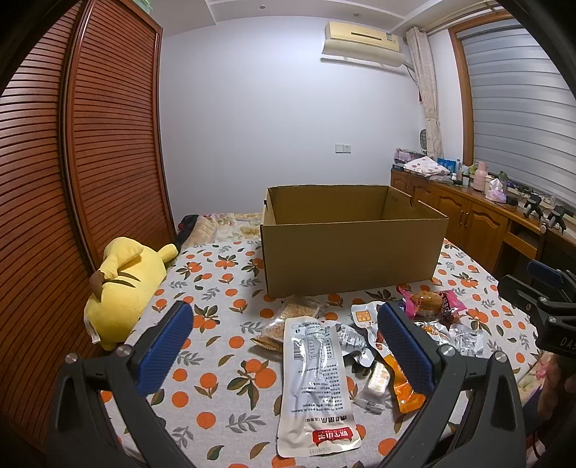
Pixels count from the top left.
Are the camera and pixel (388, 89) separated by more than 400 centimeters? -> no
What is the depth value of pixel (103, 237)? -> 62 centimeters
Say which is more distant from the camera: pixel (226, 392) or pixel (402, 155). -> pixel (402, 155)
For pixel (248, 139) and pixel (158, 169), how much farther from the camera is the first? -> 90 centimeters
How much distance lies between pixel (226, 392) and pixel (388, 89), point to point? -> 269 centimeters
Tell me how far into the scene pixel (451, 97) sits, measured from the camera. -> 134 centimeters
